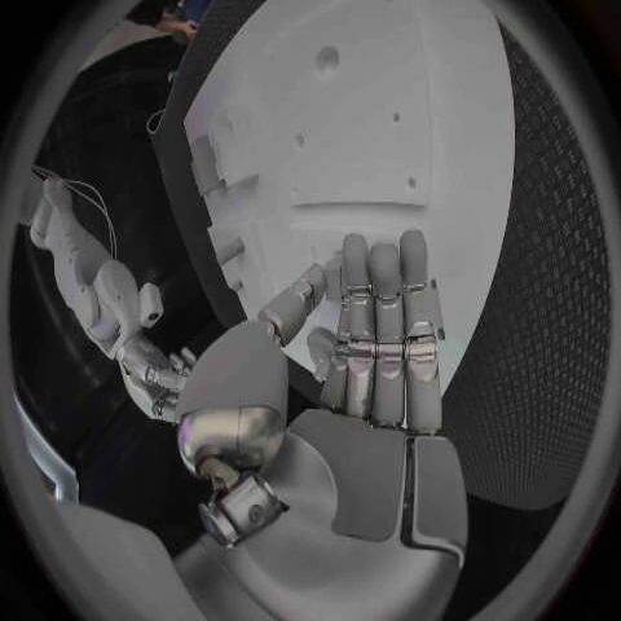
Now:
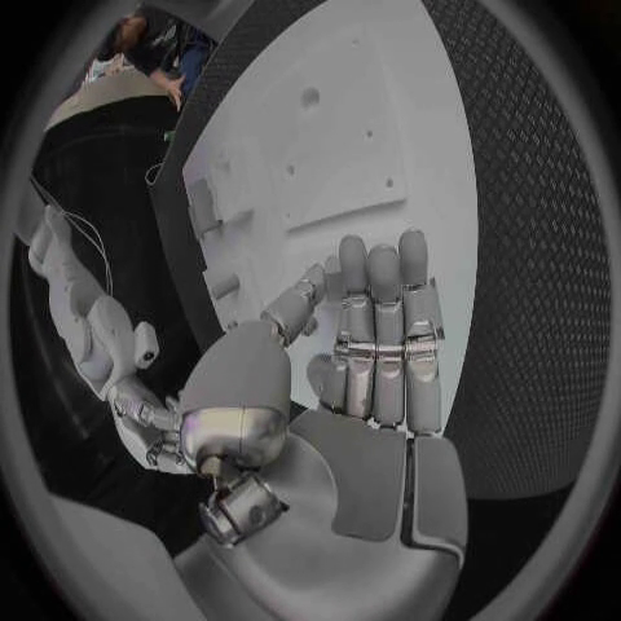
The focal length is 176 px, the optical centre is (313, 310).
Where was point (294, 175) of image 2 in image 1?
[304, 146]
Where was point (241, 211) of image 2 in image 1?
[245, 176]
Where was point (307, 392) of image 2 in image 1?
[306, 356]
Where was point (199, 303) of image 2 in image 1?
[205, 255]
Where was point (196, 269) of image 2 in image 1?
[201, 222]
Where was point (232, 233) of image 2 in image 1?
[236, 195]
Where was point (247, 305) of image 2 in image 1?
[252, 271]
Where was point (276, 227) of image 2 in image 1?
[282, 197]
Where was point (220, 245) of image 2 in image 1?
[225, 205]
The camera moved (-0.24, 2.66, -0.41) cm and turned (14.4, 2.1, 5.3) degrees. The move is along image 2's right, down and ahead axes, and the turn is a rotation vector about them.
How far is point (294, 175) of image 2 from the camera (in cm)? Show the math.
Match in image 1: (304, 146)
Lens distortion: too large to triangulate
Depth by eye ≈ 13.1 cm
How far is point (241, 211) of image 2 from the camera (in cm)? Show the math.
Match in image 1: (245, 176)
Lens distortion: too large to triangulate
Depth by eye ≈ 16.8 cm
